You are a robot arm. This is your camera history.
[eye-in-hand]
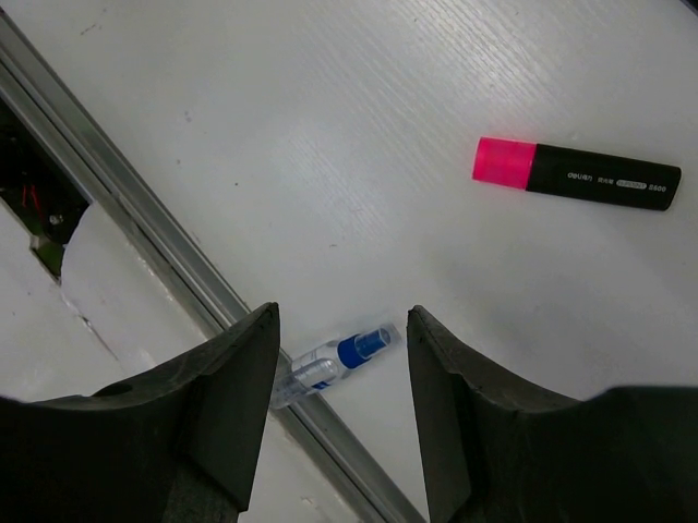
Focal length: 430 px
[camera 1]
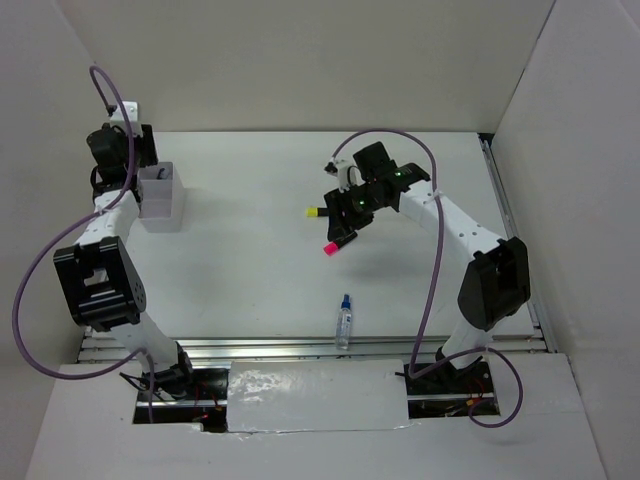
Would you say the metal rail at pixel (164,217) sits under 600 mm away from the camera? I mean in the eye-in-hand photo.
yes
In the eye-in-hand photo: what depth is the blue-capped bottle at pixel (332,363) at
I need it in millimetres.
327
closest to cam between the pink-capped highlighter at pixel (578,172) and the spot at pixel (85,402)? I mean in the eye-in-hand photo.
spot at pixel (85,402)
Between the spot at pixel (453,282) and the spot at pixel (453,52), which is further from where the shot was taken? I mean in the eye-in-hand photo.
spot at pixel (453,282)
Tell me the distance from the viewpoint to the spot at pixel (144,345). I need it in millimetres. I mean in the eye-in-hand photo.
452
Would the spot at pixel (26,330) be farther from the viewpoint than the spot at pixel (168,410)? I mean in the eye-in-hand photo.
yes
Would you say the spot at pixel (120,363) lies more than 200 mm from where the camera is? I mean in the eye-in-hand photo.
yes
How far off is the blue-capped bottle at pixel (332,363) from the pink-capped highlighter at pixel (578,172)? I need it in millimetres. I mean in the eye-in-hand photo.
212
